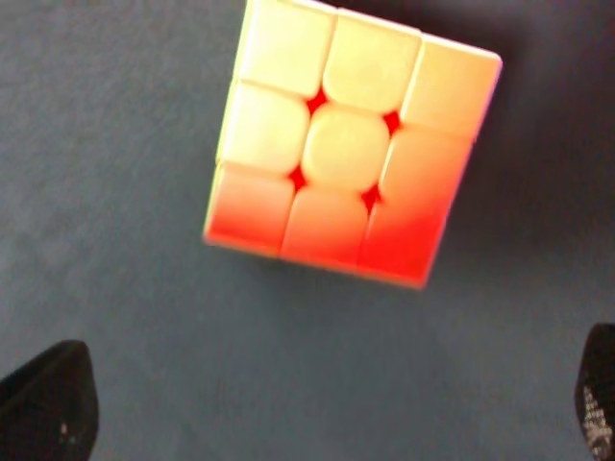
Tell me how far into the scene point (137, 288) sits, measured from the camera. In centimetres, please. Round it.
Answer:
Around 21 centimetres.
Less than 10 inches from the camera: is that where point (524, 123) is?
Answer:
Yes.
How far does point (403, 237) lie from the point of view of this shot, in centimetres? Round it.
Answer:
Around 14 centimetres.
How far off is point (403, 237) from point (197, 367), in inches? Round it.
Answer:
Around 4 inches.
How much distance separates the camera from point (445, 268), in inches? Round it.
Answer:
Around 8 inches.
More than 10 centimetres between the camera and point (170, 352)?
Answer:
Yes.
